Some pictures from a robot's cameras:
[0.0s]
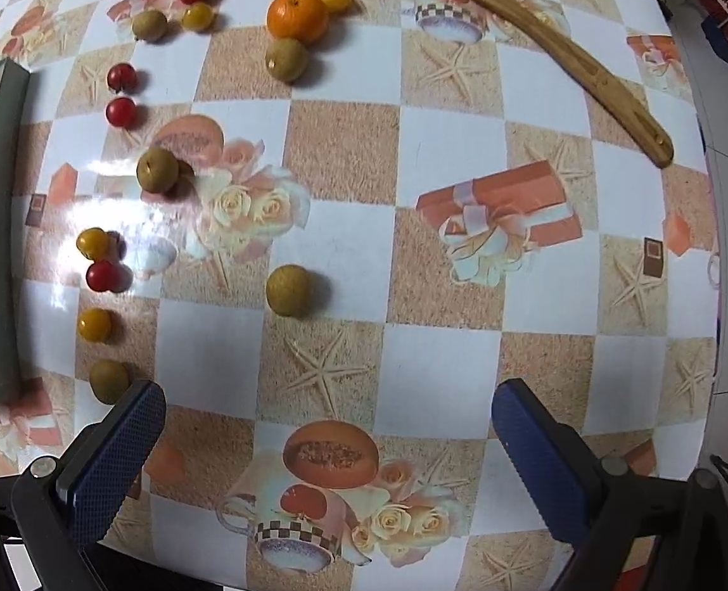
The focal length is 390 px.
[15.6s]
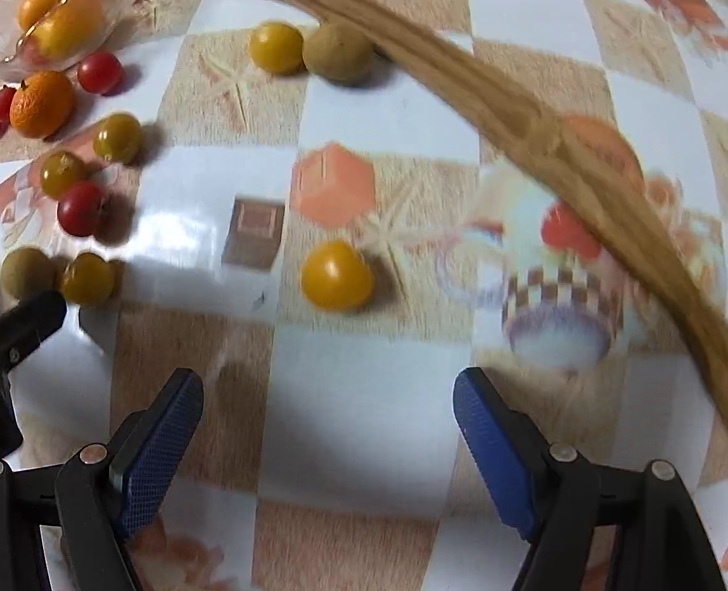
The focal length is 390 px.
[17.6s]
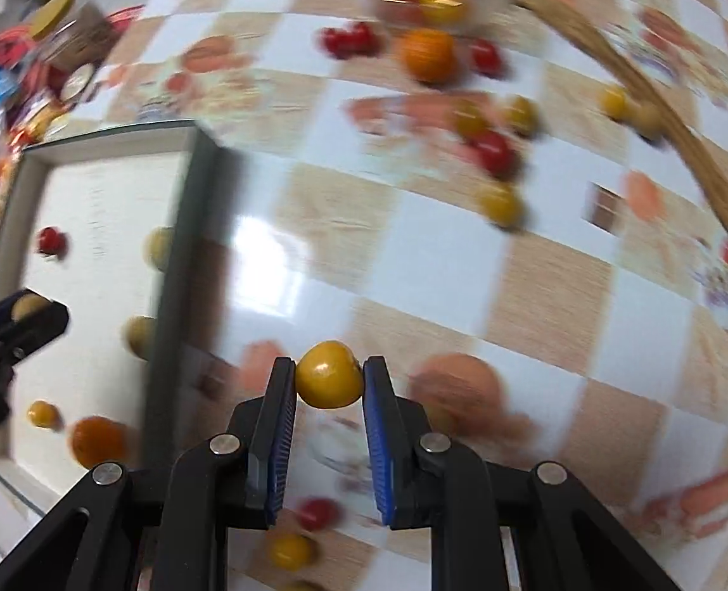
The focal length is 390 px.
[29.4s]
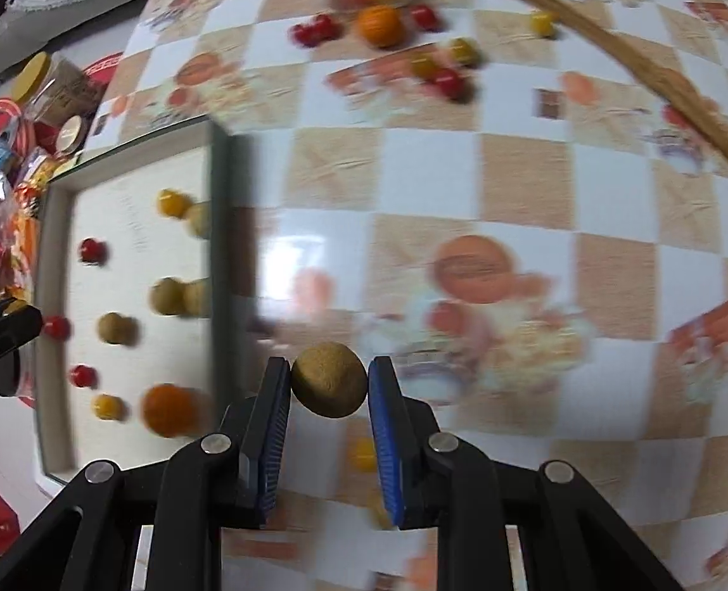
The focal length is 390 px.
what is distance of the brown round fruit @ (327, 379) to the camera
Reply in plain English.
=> Depth: 122 millimeters.
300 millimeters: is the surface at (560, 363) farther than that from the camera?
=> no
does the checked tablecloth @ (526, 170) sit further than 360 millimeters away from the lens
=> no
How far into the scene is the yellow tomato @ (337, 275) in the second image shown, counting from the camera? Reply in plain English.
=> It's roughly 113 millimeters from the lens.
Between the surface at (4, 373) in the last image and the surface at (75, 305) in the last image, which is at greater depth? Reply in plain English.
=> The surface at (4, 373) in the last image sits farther back.
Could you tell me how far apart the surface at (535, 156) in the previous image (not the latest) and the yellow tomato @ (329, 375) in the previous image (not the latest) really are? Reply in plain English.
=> Best guess: 176 millimeters.
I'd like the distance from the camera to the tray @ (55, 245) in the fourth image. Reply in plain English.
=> The tray @ (55, 245) in the fourth image sits about 292 millimeters away.
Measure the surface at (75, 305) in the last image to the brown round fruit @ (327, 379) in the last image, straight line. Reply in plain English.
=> Around 303 millimeters, point to point.
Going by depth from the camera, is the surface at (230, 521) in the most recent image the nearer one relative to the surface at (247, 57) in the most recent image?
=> yes
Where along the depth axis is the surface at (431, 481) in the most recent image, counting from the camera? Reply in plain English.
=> Around 69 millimeters.
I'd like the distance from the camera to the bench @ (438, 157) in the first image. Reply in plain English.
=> That's 213 millimeters.
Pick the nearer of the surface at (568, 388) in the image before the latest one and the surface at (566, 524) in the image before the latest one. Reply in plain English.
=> The surface at (566, 524) in the image before the latest one is the nearer one.
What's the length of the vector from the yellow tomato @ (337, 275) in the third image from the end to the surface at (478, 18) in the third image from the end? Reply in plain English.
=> That's roughly 133 millimeters.
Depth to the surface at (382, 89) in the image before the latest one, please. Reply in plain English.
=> Depth: 221 millimeters.
